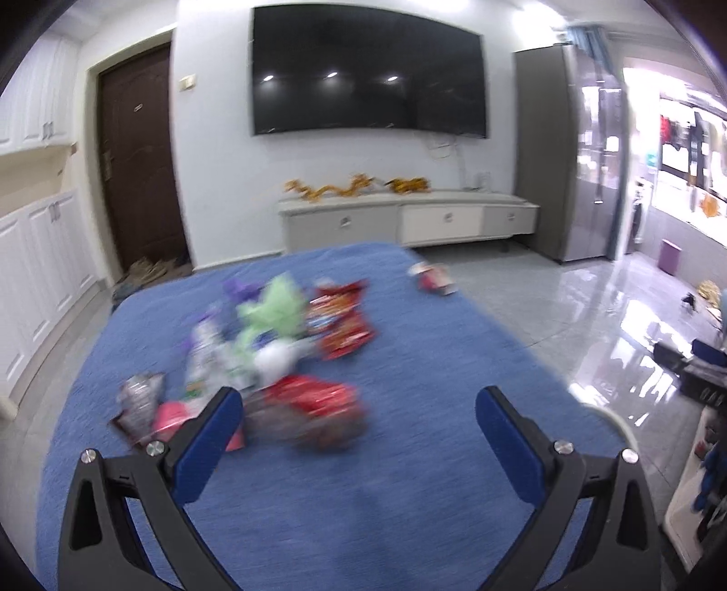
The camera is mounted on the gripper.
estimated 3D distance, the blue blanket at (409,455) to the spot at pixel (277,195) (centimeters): 157.6
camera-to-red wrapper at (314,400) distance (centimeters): 21.1
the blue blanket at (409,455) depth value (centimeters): 18.6
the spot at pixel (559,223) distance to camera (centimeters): 158.0
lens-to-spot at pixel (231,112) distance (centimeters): 114.2
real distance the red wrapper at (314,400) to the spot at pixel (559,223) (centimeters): 212.4
